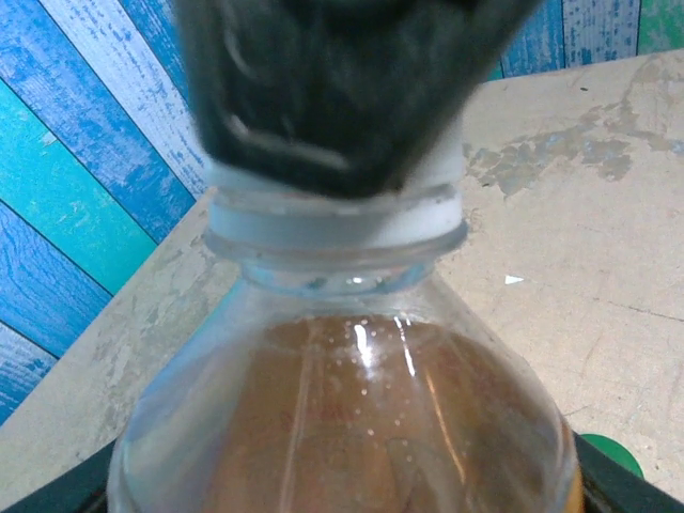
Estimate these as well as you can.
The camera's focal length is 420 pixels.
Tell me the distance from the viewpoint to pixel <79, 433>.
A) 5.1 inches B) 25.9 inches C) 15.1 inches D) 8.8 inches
C

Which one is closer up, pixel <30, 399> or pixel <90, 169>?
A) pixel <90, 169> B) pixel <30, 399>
B

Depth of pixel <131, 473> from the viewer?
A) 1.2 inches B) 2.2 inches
B

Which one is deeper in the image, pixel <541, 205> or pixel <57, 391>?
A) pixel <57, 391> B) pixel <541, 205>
A

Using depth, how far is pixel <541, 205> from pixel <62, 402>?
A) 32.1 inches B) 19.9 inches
B

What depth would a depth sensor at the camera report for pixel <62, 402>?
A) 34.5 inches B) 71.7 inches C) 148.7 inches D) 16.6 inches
D

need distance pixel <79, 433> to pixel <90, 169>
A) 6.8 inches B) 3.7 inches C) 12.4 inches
C

